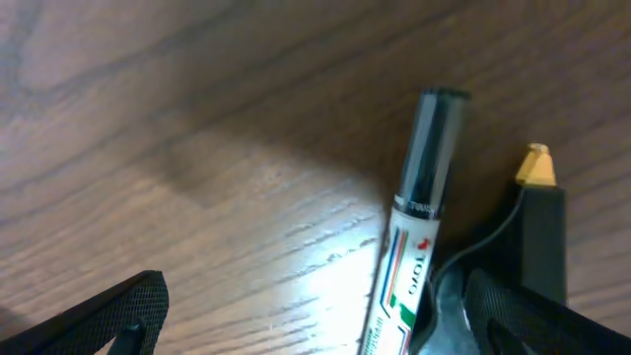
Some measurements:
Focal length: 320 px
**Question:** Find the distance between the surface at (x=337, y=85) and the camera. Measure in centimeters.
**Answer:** I'd say 10.5 centimeters.

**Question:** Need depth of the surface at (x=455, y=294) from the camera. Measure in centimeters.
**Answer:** I'd say 10.2 centimeters.

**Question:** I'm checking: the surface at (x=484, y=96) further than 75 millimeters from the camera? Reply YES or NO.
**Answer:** YES.

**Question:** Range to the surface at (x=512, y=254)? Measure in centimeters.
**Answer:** I'd estimate 9.2 centimeters.

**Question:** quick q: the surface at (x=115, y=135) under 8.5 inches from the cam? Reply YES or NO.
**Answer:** YES.

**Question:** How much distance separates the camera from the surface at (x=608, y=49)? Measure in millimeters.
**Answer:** I'd estimate 90 millimeters.

